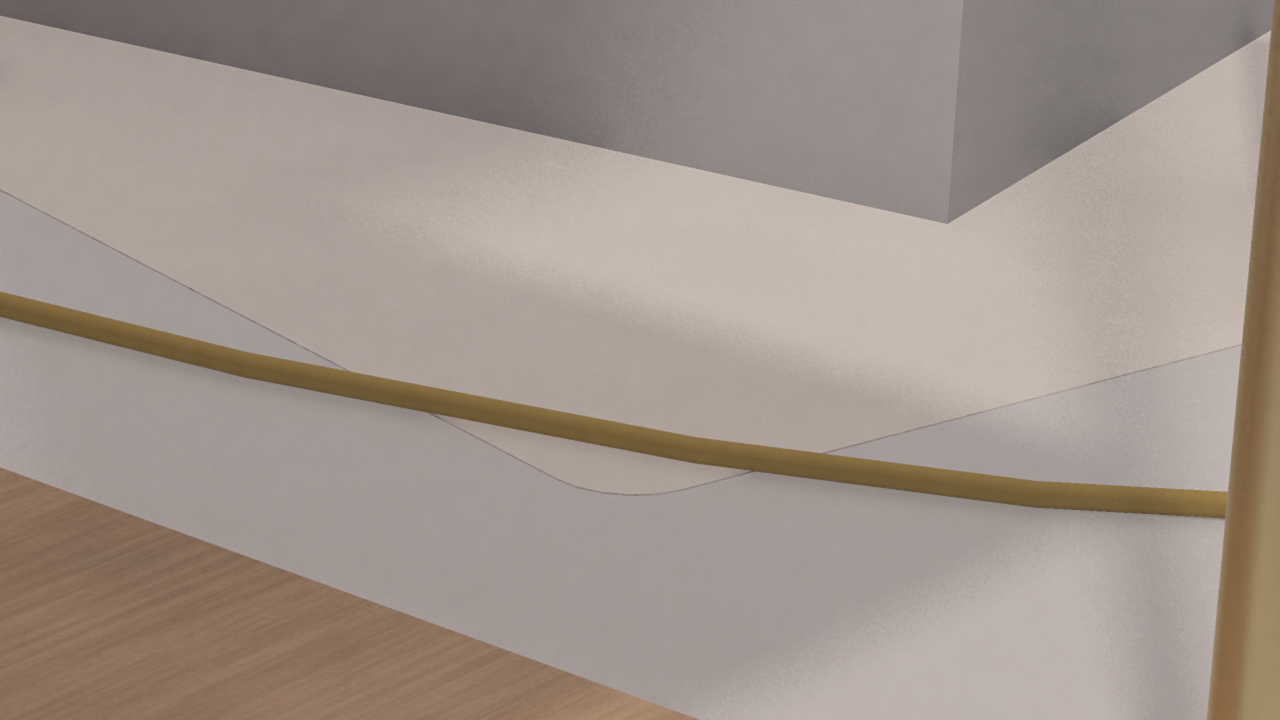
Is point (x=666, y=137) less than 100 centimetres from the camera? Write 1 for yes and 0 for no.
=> 1
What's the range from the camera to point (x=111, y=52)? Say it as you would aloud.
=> eighty-six centimetres
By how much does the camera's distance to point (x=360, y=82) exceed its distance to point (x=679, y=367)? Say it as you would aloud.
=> eleven centimetres
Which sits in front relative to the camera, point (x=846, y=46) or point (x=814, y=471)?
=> point (x=814, y=471)
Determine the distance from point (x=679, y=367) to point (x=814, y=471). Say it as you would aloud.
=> five centimetres
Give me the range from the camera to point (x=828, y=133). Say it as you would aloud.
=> eighty centimetres
